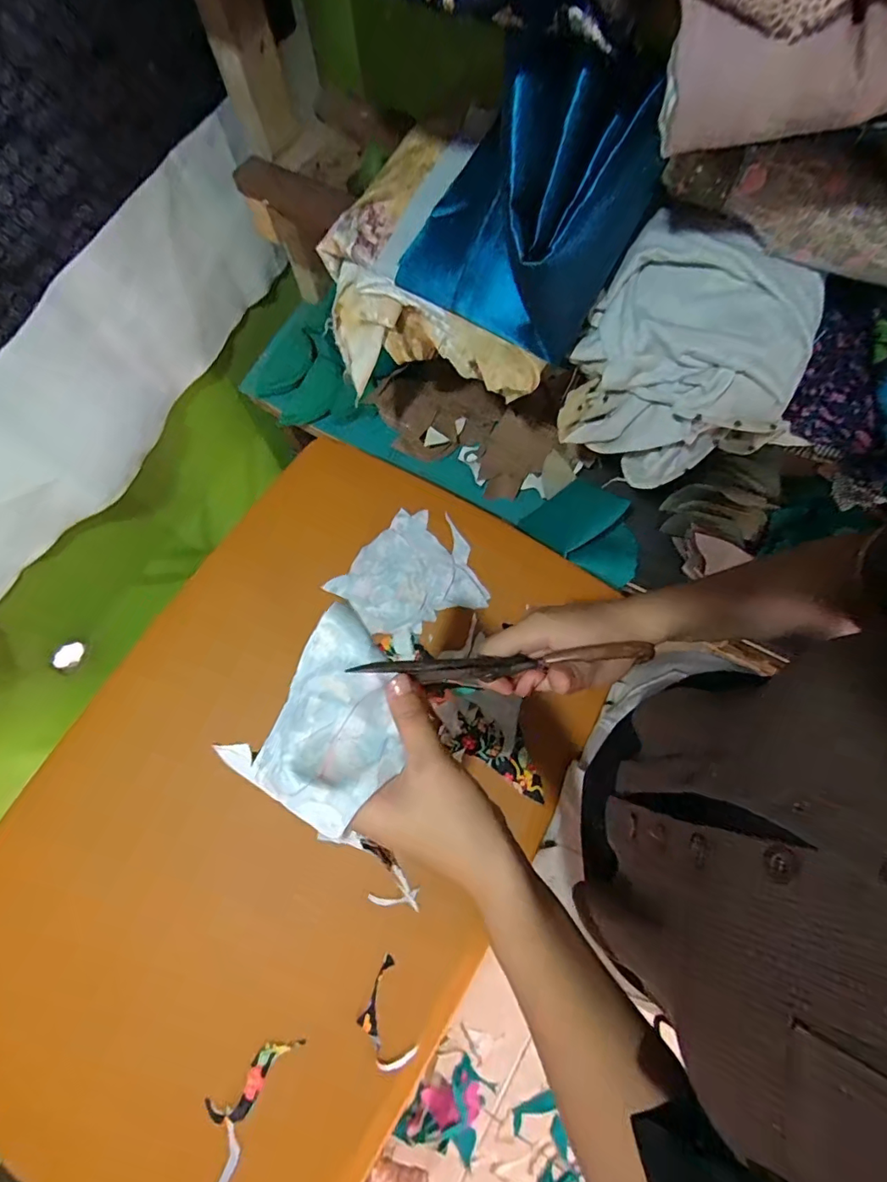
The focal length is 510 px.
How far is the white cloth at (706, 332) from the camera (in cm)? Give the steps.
Opposite edges: (660, 209), (660, 486)
Physical size ≈ 25.8 cm
Apparent size = 486 - 209 = 277 px
Depth = focal length * physical size / apparent size = 510 * 25.8 / 277 = 47.5 cm
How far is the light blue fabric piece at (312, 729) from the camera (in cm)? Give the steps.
Opposite edges: (359, 619), (236, 773)
Physical size ≈ 10.7 cm
Apparent size = sqrt((359 - 236)^2 + (773 - 619)^2) = 197 px
Depth = focal length * physical size / apparent size = 510 * 10.7 / 197 = 27.7 cm
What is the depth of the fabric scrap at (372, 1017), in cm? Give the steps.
Opposite edges: (382, 959), (409, 1063)
Physical size ≈ 9.8 cm
Apparent size = sqrt((409 - 382)^2 + (1063 - 959)^2) = 107 px
Depth = focal length * physical size / apparent size = 510 * 9.8 / 107 = 46.7 cm
